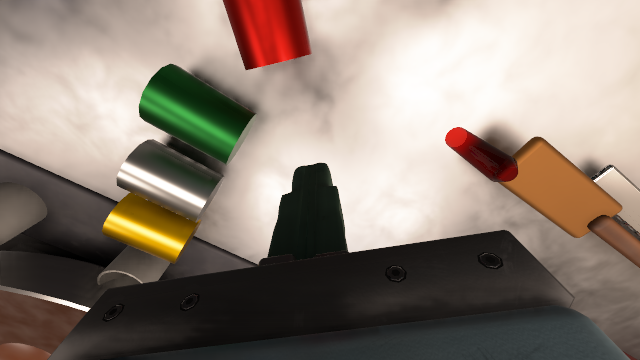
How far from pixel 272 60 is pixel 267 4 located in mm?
39

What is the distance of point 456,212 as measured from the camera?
1.169ft

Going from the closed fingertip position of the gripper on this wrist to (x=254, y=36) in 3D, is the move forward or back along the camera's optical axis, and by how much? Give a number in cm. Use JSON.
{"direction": "forward", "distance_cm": 4.8}

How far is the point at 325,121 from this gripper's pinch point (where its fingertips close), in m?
0.161

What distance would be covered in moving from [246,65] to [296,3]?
0.214 feet

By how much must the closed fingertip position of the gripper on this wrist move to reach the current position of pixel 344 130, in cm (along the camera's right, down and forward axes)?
(3.3, -5.9, 14.9)

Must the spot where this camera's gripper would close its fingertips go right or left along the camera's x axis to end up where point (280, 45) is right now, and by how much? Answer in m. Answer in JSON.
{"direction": "left", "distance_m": 0.029}

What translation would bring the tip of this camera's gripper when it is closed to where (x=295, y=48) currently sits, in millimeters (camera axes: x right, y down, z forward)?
(-17, -110, 57)

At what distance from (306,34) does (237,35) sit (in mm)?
59

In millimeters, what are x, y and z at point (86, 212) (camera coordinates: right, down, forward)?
(-336, 47, 358)

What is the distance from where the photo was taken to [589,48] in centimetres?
25.7

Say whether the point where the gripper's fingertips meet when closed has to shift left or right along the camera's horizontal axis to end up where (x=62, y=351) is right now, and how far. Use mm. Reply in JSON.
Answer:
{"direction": "left", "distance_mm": 55}

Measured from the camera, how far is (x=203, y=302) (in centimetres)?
6.1

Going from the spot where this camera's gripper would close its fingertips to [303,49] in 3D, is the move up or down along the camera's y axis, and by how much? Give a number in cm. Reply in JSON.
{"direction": "up", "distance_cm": 11.3}

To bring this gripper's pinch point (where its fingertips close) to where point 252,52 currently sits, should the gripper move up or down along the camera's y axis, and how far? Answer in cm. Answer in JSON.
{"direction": "up", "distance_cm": 10.6}

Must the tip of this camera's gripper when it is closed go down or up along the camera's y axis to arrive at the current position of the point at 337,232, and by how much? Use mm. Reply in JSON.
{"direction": "down", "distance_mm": 20}

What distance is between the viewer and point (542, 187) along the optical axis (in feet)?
0.909

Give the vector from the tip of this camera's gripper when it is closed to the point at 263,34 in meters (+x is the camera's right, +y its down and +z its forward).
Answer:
(-0.042, -0.116, 0.046)

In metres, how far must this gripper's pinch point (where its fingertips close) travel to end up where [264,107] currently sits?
0.173

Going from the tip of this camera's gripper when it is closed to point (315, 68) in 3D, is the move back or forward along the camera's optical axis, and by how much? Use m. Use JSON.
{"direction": "forward", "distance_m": 0.117}
